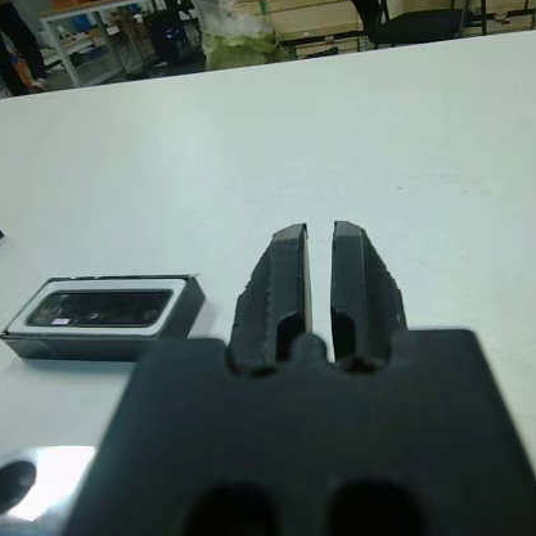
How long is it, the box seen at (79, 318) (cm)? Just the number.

11

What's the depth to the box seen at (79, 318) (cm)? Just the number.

22

